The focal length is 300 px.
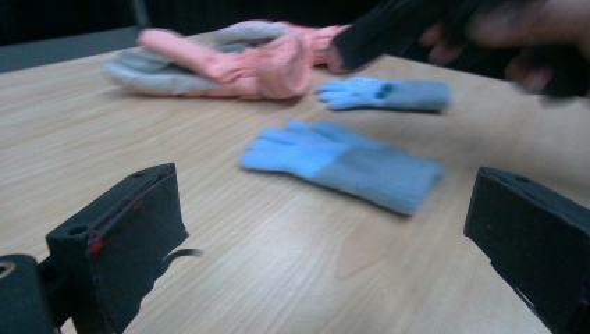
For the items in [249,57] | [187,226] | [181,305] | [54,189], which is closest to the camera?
[181,305]

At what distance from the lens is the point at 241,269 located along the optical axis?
151 millimetres

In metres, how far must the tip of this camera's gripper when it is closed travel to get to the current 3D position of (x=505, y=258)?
0.060

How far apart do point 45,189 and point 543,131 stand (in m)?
0.399

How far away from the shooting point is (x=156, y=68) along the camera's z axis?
12.16 inches

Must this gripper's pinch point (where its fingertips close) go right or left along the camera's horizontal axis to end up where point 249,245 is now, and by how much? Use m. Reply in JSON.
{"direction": "left", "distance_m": 0.034}

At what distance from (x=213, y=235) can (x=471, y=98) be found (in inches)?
12.19

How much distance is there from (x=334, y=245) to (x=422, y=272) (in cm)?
4.6

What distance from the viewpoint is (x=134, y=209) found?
0.224 ft

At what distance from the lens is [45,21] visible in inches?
52.19

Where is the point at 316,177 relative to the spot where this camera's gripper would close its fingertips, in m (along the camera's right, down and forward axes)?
(0.004, -0.001, 0.084)

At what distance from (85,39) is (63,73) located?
1364mm

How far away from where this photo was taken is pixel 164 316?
0.131m

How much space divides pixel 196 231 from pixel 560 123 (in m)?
0.337

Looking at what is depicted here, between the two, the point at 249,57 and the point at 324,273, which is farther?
the point at 249,57

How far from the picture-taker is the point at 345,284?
0.145m

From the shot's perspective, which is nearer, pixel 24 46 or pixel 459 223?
pixel 459 223

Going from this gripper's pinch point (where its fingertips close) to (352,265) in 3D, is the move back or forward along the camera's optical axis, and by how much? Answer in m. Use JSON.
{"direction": "forward", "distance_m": 0.041}

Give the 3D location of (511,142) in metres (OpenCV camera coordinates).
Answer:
(0.183, -0.021, 0.254)

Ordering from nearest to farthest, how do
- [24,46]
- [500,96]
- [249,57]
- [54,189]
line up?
[54,189] → [249,57] → [500,96] → [24,46]

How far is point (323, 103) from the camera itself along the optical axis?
0.313m

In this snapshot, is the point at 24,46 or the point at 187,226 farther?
the point at 24,46

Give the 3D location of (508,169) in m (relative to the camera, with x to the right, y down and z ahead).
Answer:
(0.159, 0.001, 0.223)

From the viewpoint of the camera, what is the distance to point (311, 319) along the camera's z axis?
13.1 centimetres

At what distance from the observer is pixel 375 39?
0.172 metres

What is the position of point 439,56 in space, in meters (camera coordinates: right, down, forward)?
(0.091, -0.070, 0.190)

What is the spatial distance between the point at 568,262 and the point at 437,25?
13.5 centimetres
